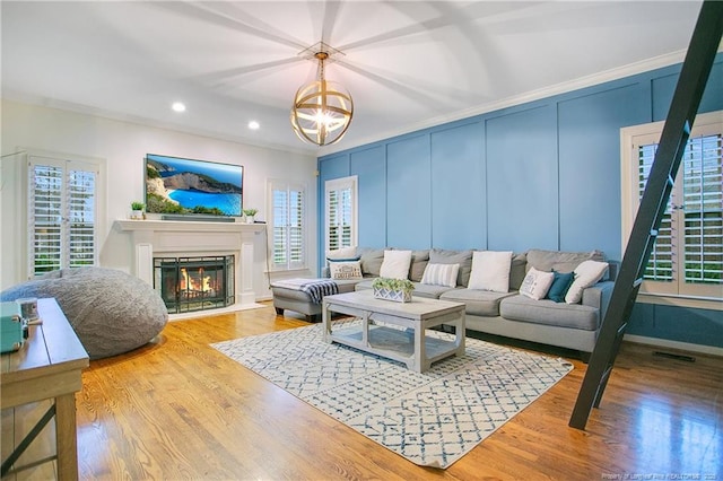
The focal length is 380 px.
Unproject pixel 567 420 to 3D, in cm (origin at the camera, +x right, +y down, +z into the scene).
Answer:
(122, 107, 223)

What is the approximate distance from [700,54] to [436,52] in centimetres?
216

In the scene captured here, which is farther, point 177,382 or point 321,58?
point 321,58

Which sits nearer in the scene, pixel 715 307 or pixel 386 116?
pixel 715 307

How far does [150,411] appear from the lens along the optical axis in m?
2.39

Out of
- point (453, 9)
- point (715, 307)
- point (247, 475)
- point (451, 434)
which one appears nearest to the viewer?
point (247, 475)

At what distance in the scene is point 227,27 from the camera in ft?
9.97

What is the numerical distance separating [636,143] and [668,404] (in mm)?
2544

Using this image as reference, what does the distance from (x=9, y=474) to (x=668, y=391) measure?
3.65 m

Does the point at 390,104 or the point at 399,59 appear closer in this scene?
the point at 399,59

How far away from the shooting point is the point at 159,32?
3.09m

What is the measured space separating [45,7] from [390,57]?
8.85 feet

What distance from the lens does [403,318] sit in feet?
10.2

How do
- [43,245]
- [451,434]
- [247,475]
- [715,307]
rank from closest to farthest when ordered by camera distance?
[247,475]
[451,434]
[715,307]
[43,245]

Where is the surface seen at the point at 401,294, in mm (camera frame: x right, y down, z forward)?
(373, 499, 3492)

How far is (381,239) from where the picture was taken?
248 inches

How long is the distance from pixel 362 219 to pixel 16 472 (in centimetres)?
555

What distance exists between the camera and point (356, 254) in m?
6.17

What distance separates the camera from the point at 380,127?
588 centimetres

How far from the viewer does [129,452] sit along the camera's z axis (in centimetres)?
194

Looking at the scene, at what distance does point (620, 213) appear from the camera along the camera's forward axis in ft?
12.7

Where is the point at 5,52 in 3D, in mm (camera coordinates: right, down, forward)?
(-3212, -1695, 3387)

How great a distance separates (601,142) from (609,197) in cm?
59
